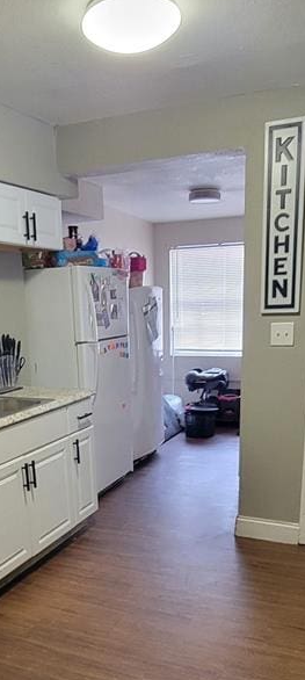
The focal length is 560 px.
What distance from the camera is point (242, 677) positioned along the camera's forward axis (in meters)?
1.95

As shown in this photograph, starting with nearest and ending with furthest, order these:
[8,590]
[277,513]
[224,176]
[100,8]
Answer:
[100,8], [8,590], [277,513], [224,176]

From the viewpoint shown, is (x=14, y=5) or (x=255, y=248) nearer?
(x=14, y=5)

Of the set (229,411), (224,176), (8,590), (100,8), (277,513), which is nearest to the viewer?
(100,8)

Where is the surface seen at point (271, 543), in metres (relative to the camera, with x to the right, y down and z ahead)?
(0.71, 1.21, 3.19)

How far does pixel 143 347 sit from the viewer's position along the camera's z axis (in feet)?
16.1

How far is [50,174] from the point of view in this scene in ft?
12.0

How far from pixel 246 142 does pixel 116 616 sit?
98.1 inches

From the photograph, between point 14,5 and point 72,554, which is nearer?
point 14,5

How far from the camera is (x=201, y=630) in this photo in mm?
2256

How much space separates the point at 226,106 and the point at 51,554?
259 cm

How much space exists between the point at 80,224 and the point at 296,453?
3153mm

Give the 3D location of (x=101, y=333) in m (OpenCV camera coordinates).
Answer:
(-0.36, -0.01, 3.99)

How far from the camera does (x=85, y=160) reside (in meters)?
3.64

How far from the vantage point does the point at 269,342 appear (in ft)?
10.7

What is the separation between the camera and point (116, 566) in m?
2.88

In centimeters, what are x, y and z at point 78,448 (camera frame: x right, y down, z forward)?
(-43, 65, 321)

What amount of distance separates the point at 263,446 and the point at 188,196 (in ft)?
10.1

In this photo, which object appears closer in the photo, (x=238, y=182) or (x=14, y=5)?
(x=14, y=5)

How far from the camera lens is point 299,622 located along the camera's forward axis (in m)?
2.34

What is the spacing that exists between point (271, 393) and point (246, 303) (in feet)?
1.73

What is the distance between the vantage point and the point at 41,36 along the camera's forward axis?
8.20ft

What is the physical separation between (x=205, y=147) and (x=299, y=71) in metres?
0.55
